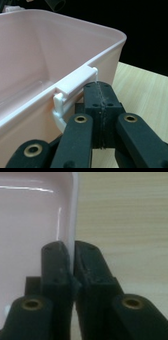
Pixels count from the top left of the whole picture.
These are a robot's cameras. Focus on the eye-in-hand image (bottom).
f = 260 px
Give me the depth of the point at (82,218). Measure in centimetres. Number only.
24

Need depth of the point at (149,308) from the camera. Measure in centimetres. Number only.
7

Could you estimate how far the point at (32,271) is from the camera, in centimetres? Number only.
16

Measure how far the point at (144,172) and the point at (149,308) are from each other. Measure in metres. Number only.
0.21

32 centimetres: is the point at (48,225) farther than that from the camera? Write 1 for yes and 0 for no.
0

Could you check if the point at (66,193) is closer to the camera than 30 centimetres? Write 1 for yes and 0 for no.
1

